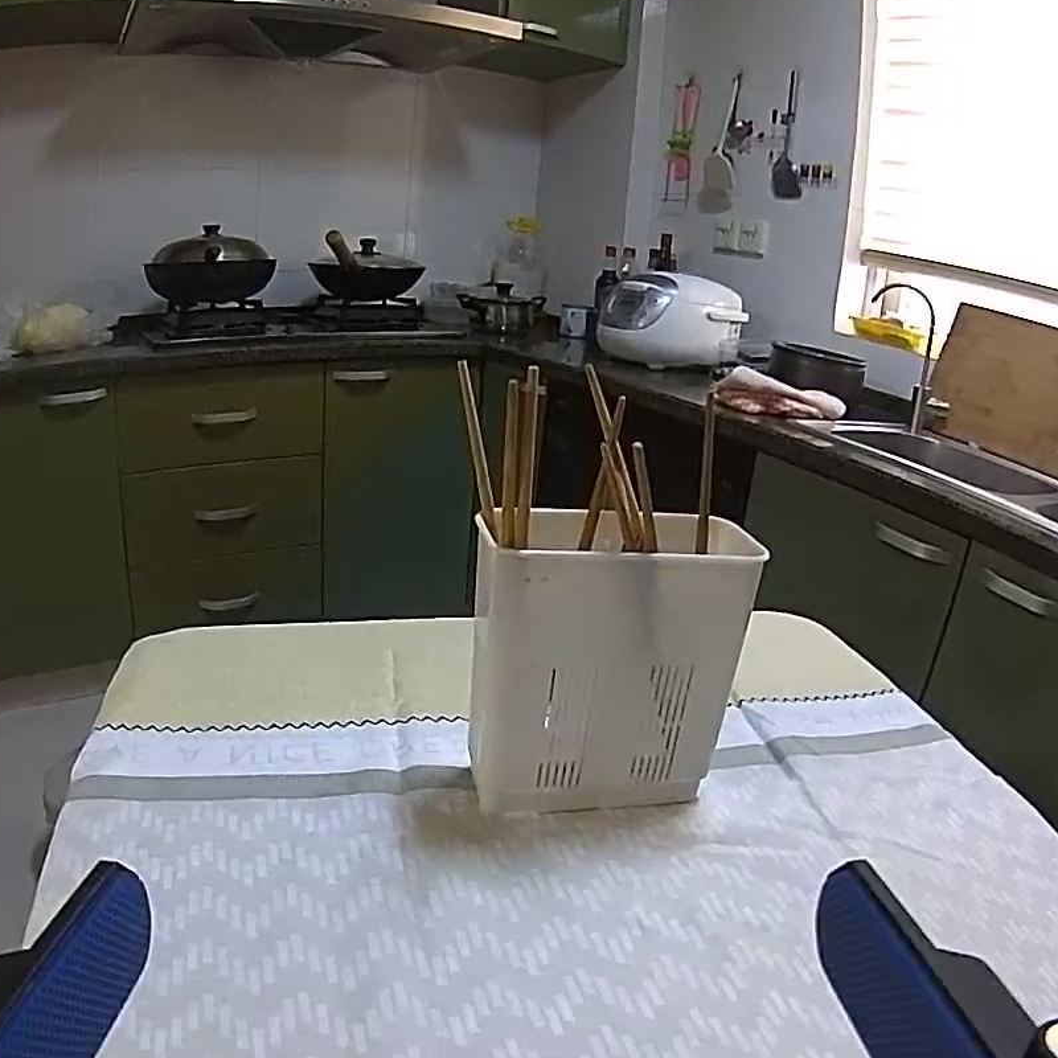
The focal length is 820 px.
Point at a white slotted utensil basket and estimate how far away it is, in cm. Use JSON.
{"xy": [602, 653], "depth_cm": 39.8}
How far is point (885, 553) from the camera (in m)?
1.021
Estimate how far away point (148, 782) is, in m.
0.440
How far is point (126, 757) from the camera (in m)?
0.456
